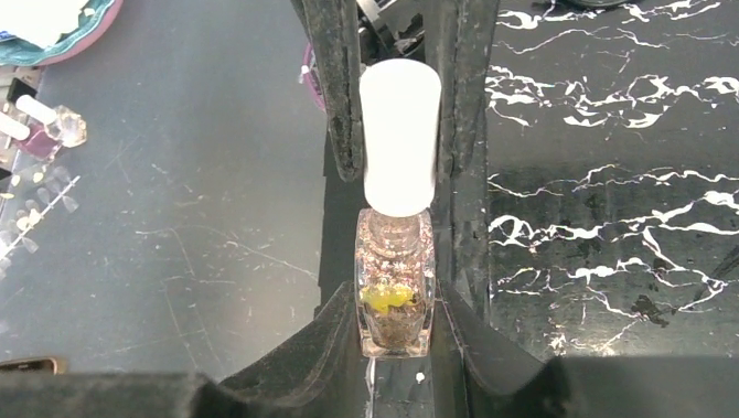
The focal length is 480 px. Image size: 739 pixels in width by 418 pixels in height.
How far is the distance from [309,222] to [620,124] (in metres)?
0.292

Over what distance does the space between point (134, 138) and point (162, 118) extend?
1.50 inches

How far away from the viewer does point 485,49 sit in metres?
0.087

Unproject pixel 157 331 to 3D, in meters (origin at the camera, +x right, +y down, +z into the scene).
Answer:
(-0.198, 0.115, 0.457)

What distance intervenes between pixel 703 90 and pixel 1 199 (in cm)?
72.6

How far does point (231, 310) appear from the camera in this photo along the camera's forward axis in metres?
0.442

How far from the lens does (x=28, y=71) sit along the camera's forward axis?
2.065 feet

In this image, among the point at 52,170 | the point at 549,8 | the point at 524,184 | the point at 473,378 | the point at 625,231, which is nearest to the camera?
the point at 473,378

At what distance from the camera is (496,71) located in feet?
1.492

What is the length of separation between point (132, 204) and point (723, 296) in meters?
0.545

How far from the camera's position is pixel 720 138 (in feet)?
1.237

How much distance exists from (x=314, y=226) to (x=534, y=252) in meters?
0.197

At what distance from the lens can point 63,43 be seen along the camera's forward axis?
0.573m

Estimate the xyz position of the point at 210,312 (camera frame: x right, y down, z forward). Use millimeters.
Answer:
(-146, 96, 448)

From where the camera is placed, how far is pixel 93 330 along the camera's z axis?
1.560ft

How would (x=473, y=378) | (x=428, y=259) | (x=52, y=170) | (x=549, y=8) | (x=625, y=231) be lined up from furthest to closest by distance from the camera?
(x=52, y=170)
(x=549, y=8)
(x=625, y=231)
(x=428, y=259)
(x=473, y=378)

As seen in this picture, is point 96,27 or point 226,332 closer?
point 226,332

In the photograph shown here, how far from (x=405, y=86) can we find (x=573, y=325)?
32.9cm

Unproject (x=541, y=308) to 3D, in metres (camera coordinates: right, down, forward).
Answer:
(0.138, 0.080, 0.371)

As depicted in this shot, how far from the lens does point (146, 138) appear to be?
53.9cm

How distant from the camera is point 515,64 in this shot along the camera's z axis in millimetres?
452

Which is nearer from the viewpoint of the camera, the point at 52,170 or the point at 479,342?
the point at 479,342

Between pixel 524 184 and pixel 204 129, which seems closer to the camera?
pixel 524 184
